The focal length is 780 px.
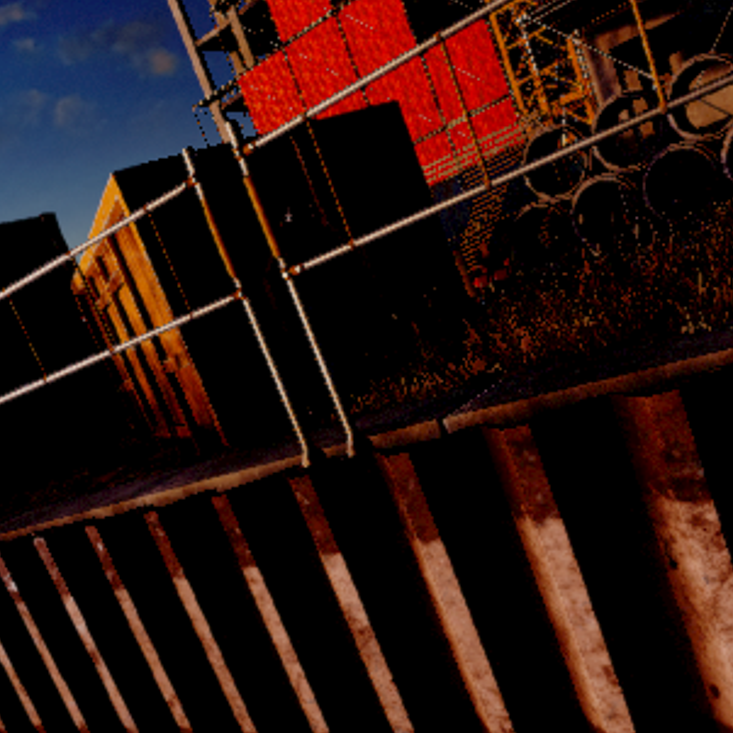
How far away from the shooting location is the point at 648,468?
243cm

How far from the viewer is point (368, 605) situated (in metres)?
3.18

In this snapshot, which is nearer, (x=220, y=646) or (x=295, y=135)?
(x=220, y=646)

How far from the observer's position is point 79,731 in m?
5.01

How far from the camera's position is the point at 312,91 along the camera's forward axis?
46902 millimetres

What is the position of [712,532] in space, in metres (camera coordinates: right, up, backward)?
(1.07, -0.52, -2.29)

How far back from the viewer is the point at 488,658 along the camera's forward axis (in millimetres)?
2894

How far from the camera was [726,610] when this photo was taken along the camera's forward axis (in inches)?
91.6

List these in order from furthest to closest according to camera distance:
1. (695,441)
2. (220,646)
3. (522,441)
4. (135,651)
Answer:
(135,651), (220,646), (522,441), (695,441)

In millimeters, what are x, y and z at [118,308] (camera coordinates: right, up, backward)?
(-1854, 400, -6115)

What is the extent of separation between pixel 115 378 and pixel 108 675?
3.84 m

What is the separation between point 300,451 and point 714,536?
2002 millimetres

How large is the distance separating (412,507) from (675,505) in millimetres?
966

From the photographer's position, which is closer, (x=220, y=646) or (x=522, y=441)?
(x=522, y=441)

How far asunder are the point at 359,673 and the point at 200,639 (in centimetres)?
86

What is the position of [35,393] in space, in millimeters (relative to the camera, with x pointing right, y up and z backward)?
(-3345, -327, -8207)

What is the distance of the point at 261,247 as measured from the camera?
15.6ft

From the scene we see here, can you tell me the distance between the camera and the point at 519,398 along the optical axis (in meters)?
2.97

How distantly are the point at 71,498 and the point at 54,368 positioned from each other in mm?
2772

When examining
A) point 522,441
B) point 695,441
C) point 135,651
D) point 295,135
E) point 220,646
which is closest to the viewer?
point 695,441

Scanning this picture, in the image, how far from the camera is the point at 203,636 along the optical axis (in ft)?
12.5

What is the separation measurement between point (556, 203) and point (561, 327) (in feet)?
33.4

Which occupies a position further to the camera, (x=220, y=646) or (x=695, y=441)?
(x=220, y=646)
